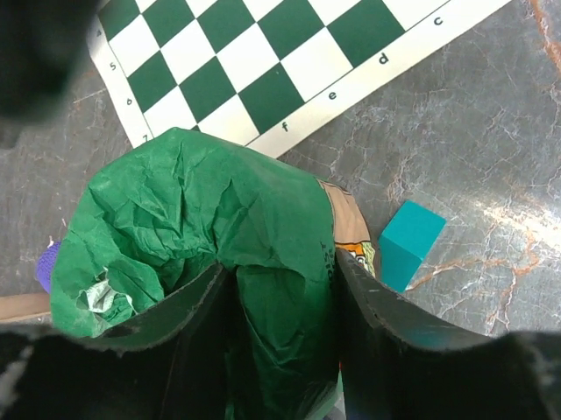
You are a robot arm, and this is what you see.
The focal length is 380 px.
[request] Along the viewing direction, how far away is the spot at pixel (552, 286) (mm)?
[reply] 189 millimetres
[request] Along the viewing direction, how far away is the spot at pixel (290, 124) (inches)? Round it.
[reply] 10 inches
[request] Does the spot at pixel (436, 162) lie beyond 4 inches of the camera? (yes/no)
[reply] Yes
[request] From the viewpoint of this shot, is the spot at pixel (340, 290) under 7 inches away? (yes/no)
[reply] Yes
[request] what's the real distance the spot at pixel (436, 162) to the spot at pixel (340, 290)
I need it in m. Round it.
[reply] 0.13 metres
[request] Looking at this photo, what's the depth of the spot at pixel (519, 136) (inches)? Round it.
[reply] 8 inches
